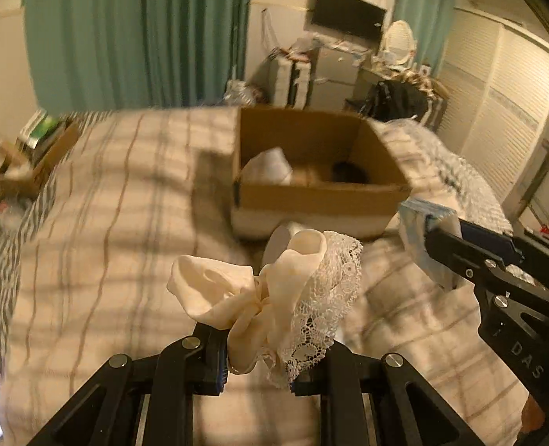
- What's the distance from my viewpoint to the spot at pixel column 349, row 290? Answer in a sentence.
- It's 2.8 inches away.
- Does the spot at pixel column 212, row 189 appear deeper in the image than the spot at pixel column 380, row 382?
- Yep
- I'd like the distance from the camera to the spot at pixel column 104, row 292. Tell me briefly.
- Estimated at 7.0 inches.
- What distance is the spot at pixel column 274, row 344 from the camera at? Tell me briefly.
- About 2.9 inches.
